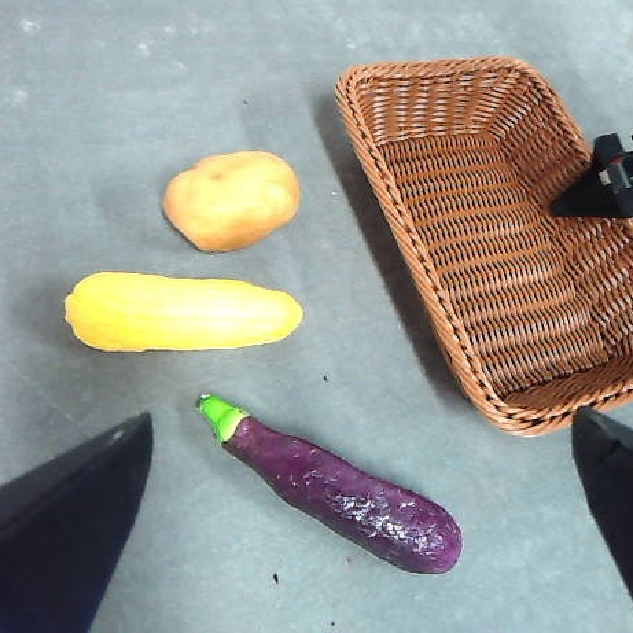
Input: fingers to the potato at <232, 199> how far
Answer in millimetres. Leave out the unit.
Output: 285
